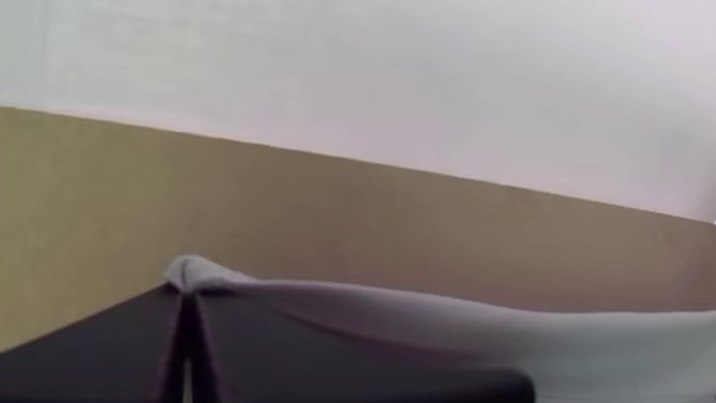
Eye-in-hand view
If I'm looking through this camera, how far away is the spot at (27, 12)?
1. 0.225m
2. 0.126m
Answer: 1.
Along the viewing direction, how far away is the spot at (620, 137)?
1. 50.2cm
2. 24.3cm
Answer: 1.
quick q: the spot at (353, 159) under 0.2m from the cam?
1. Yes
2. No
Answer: 2.
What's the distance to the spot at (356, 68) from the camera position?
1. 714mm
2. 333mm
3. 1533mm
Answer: 2.
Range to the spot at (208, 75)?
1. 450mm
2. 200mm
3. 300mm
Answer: 3.
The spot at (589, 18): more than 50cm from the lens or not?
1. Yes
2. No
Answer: 2.
